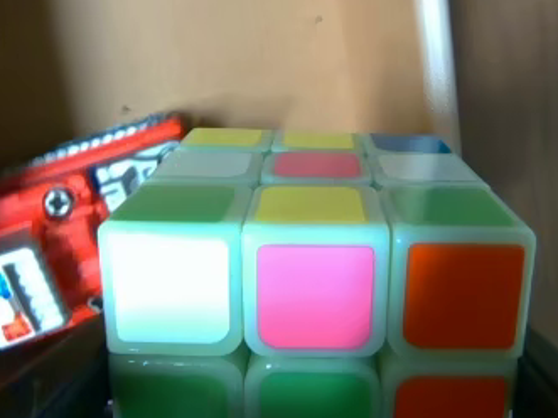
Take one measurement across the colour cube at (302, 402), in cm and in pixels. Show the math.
Real size ≈ 1.8 cm
Edges: (245, 402), (378, 402)
Size in the image = 378 − 245 = 133 px
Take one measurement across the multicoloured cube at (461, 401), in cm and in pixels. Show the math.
Real size ≈ 1.8 cm
Edges: (383, 401), (511, 401)
Size in the image = 511 − 383 = 128 px
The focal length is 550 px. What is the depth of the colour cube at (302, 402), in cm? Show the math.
Depth = focal length × real size / size in the image = 550 × 1.8 / 133 = 7.4 cm
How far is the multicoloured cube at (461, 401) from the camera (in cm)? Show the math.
Depth = focal length × real size / size in the image = 550 × 1.8 / 128 = 7.7 cm
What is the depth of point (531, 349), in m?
0.08
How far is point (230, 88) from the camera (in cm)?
26.2
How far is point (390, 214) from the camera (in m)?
0.07
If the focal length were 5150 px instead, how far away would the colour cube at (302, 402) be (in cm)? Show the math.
Depth = focal length × real size / size in the image = 5150 × 1.8 / 133 = 69.7 cm
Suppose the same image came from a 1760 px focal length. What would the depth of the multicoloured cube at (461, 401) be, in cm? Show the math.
Depth = focal length × real size / size in the image = 1760 × 1.8 / 128 = 24.8 cm
